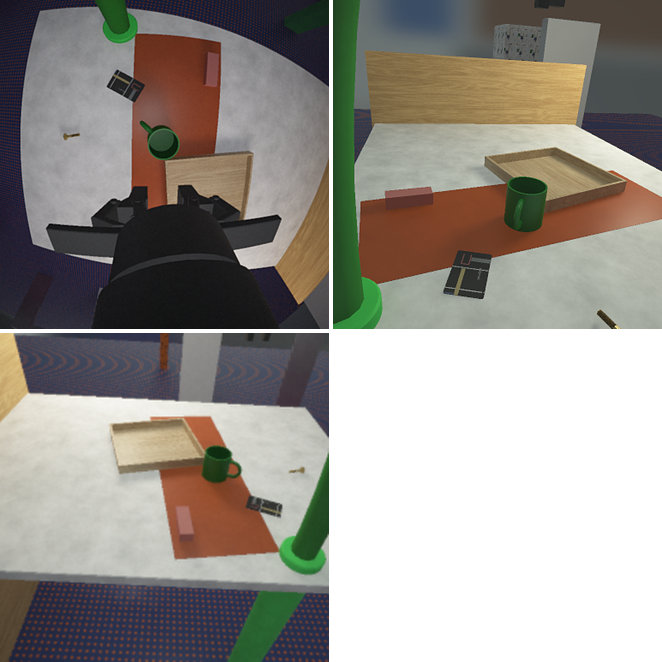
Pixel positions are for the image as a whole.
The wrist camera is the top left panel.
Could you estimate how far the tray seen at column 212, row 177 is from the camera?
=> about 53.2 cm
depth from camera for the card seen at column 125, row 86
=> about 43.3 cm
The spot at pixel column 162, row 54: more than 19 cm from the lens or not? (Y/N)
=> Y
